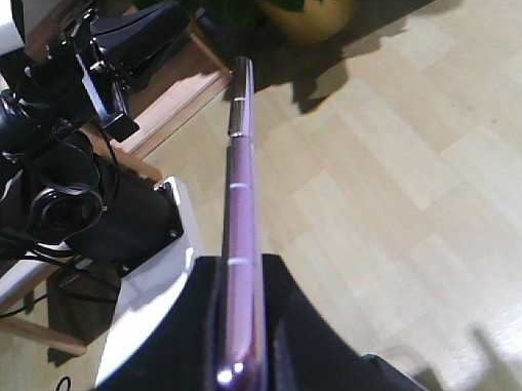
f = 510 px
Q1. If I'm looking through this camera, how far away is the potted plant at 305,8 in m?
A1. 1.56 m

Q2. Next, the distance between the potted plant at 305,8 and pixel 29,329. Answer in m.
A2. 1.31 m

Q3. Tell me the distance from the camera to pixel 410,249. Answer in m.
A3. 1.25 m

Q4. Give the depth of pixel 441,38 relative to the camera. Answer in m.
A4. 1.48 m

Q5. Where along the depth axis is pixel 29,329, counting from the camera in m?
A5. 1.58 m

Q6. distance from pixel 463,335 to pixel 309,151 in m?
A6. 0.66 m

